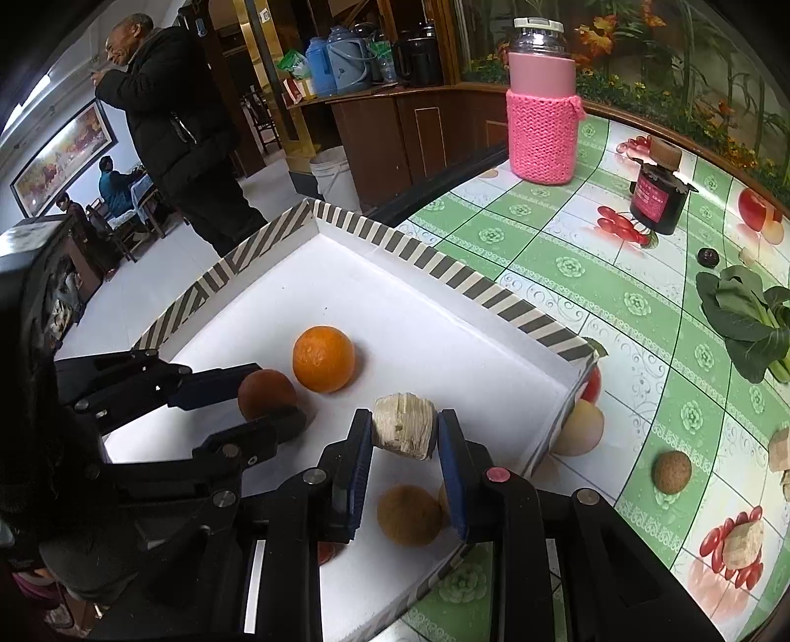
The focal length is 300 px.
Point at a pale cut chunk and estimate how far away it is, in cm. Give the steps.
Position in the image: (404, 418)
Opposite edges: (373, 424), (435, 427)
Span in pixels = √((435 - 373)² + (427 - 424)²) = 62 px
True span ≈ 2.3 cm
Distance = focal length · true span / span in pixels = 300 · 2.3 / 62 = 11.1 cm
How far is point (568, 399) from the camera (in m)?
0.123
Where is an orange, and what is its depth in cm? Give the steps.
Position in the image: (322, 350)
Opposite edges: (323, 326), (323, 392)
Span in pixels = 392 - 326 = 66 px
True span ≈ 3.3 cm
Distance = focal length · true span / span in pixels = 300 · 3.3 / 66 = 15.0 cm
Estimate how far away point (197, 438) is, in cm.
15.1
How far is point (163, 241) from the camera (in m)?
2.369
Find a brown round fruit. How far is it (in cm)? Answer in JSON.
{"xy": [264, 391], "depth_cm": 13.5}
